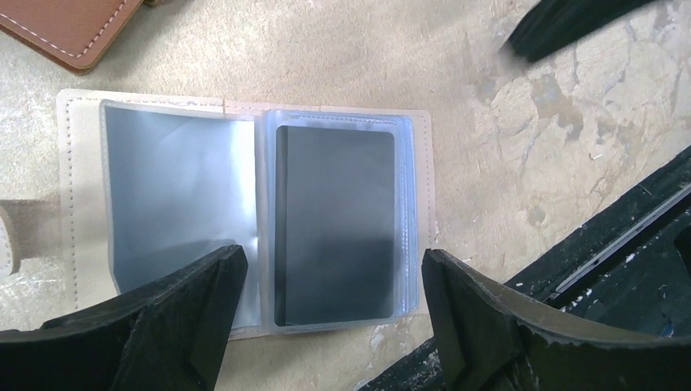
Which way is the whole brown wallet located at (68, 28), left or right of the gripper jaws?
Left.
gripper pushed 0.02 metres where it points... still short of the whole brown wallet located at (68, 28)? Yes or no?
Yes.
